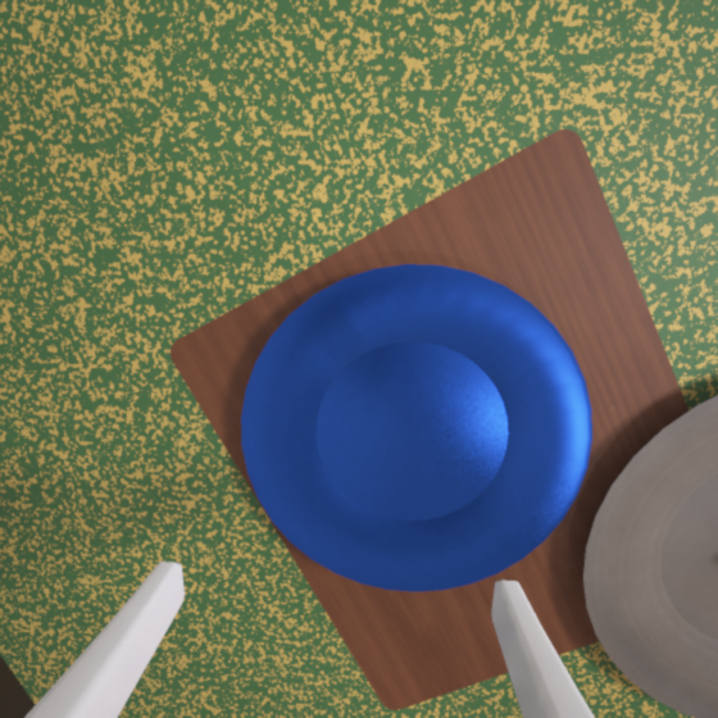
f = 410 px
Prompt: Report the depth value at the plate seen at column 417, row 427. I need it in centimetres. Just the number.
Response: 25

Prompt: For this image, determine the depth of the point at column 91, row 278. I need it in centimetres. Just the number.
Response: 25

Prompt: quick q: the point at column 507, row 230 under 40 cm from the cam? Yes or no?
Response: yes

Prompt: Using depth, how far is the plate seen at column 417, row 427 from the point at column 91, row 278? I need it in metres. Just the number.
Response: 0.22

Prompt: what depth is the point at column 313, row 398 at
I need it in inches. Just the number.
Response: 10

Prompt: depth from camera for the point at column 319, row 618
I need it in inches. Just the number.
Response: 12

